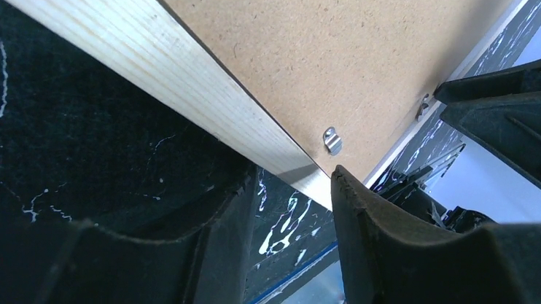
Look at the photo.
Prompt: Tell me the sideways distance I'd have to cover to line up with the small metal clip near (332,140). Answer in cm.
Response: 1.9 cm right.

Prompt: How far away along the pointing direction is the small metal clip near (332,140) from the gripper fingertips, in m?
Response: Around 0.014 m.

